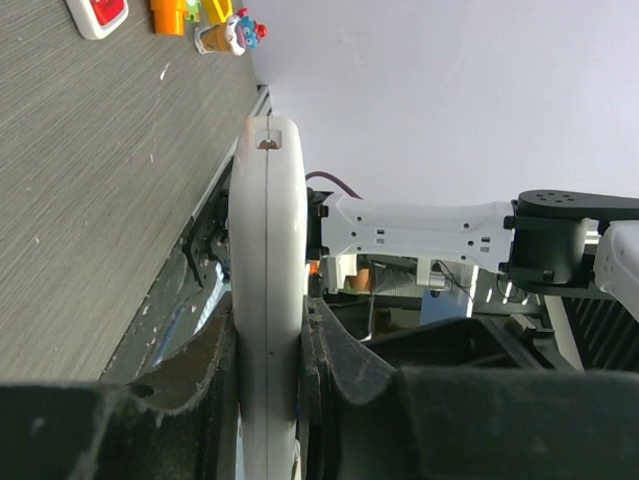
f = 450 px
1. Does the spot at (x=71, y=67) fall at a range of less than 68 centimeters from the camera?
yes
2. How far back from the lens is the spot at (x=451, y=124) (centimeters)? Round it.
about 78 centimeters
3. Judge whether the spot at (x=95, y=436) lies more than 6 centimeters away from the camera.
no
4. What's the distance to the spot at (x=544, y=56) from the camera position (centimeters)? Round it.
about 70 centimeters
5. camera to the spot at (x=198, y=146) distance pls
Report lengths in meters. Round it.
about 0.51 meters
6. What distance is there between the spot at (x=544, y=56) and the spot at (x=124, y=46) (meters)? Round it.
about 0.61 meters
